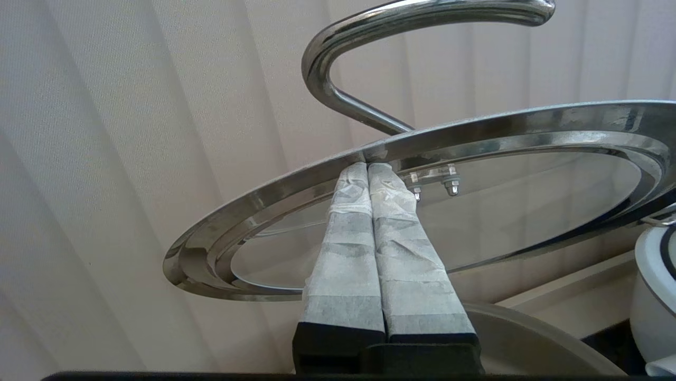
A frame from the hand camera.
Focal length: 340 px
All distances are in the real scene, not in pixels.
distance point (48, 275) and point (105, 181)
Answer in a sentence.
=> I'd say 108 millimeters.
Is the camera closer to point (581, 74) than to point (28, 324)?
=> no
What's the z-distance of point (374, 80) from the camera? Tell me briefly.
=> 328 millimeters from the camera.
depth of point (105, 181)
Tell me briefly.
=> 295 millimeters or so.
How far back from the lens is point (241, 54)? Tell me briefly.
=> 290 millimeters from the camera.
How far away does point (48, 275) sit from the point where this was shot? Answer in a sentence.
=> The camera is 311 millimeters from point (48, 275).
